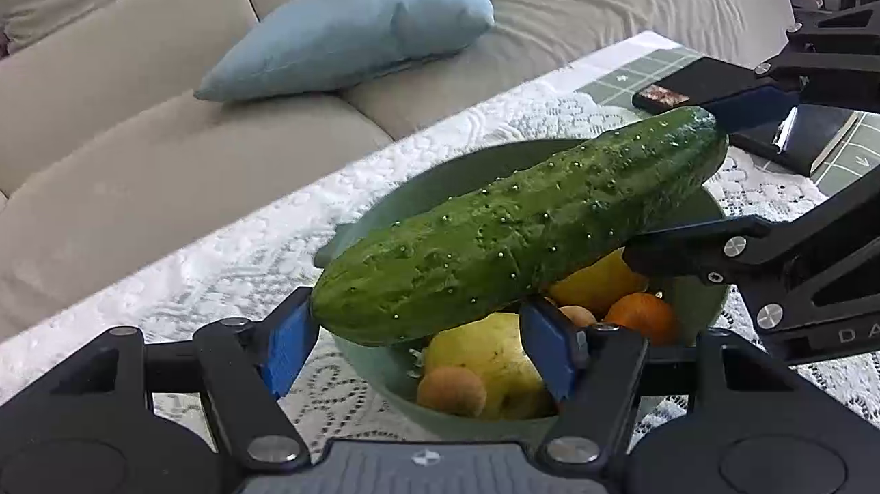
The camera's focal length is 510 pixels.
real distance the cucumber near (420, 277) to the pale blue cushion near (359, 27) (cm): 59.9
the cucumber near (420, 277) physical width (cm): 3.5
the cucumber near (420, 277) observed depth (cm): 13.4
